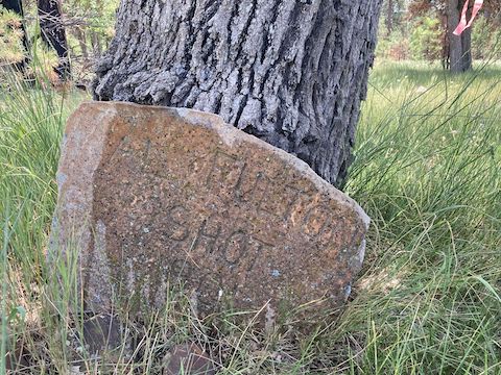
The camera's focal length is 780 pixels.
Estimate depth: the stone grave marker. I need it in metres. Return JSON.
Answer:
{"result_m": 1.38}
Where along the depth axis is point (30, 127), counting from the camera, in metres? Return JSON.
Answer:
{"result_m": 1.72}
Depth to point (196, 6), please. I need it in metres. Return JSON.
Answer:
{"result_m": 1.45}
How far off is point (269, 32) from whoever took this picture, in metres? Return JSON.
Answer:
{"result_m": 1.44}
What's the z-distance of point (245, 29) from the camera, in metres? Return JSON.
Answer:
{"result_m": 1.44}
